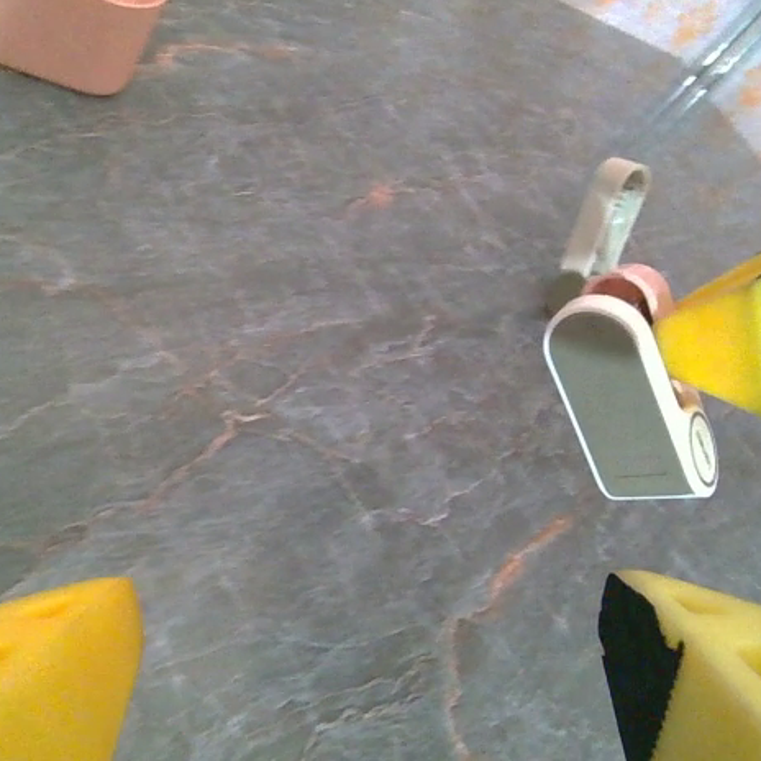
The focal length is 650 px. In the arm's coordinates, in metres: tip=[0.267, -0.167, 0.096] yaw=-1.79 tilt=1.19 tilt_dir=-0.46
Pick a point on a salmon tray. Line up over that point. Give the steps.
Salmon tray: pixel (25, 23)
Spot straight below the gripper: (192, 711)
Offset right in the picture ≈ -0.101 m
Offset up in the picture ≈ 0.197 m
Picture right, in the arm's axes = (cos(yaw), sin(yaw)) = (cos(-1.79), sin(-1.79)) = (-0.217, -0.976)
Picture up, in the arm's axes = (-sin(yaw), cos(yaw)) = (0.976, -0.217)
Move = offset right · picture right + offset up · picture up = -0.101 · (-0.217, -0.976) + 0.197 · (0.976, -0.217) = (0.214, 0.056) m
Target = tip + move = (0.267, -0.167) + (0.214, 0.056) = (0.481, -0.111) m
Length of the move = √(0.214² + 0.056²) = 0.221 m
Lined up before the move (within 0.02 m)? 0.221 ≥ 0.02, so no
